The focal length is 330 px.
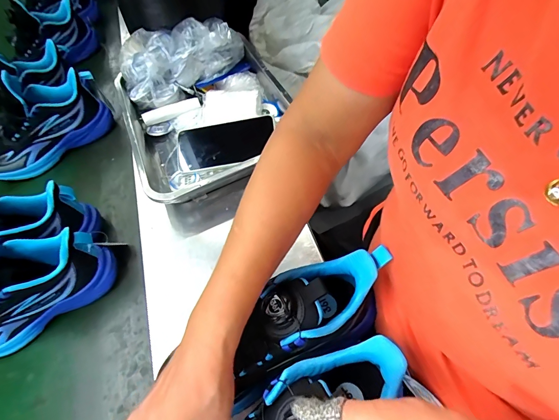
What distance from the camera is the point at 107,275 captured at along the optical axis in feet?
1.453

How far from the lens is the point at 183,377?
0.229m

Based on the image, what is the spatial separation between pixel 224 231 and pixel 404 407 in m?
0.326

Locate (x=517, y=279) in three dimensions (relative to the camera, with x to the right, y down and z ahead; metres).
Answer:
(0.121, 0.035, 0.172)

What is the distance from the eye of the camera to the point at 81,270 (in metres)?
0.415

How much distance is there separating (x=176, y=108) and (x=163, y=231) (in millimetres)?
240

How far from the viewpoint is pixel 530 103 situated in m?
0.145

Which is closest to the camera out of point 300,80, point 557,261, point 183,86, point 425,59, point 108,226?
point 557,261

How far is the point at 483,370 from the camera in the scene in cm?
23.1

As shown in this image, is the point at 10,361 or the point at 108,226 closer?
the point at 10,361

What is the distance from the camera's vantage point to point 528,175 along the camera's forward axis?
6.30 inches

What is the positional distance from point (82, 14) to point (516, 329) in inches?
46.56

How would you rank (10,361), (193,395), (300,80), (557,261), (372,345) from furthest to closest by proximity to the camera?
(300,80) → (10,361) → (372,345) → (193,395) → (557,261)

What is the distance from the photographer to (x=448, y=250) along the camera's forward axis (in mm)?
208

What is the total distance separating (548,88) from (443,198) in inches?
3.00

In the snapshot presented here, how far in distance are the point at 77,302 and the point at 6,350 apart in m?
0.105

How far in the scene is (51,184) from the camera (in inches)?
17.00

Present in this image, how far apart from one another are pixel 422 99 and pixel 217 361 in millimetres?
215

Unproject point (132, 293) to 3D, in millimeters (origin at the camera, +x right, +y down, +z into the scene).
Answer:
(-209, 118, 450)

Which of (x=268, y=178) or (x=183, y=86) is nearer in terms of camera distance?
(x=268, y=178)

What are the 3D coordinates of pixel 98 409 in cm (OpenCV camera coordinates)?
(-21.6, 23.7, 37.8)

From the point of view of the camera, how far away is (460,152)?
7.33 inches
